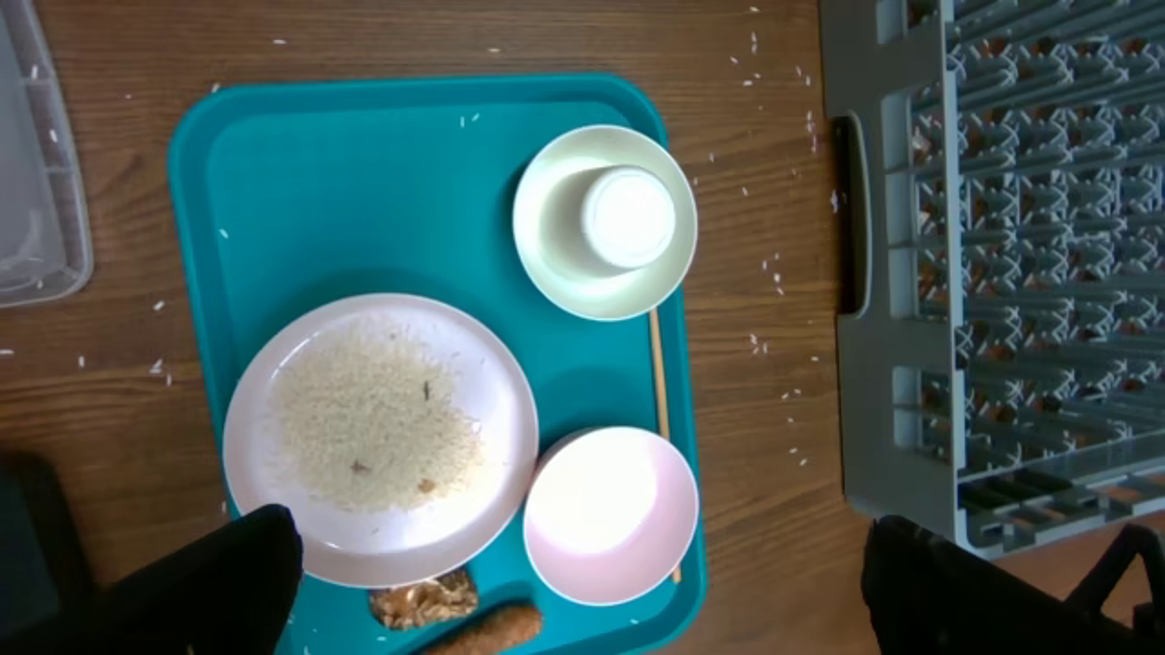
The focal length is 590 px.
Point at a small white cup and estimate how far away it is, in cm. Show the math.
Position in the image: (628, 206)
Endpoints: (628, 166), (628, 270)
Apparent span = 270 - 166 = 104 px
Actual span ≈ 5.7 cm
Distance = focal length * actual span / apparent span = 590 * 5.7 / 104 = 32.3 cm
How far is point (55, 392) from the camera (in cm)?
33.6
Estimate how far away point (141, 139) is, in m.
0.34
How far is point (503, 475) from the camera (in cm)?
39.6
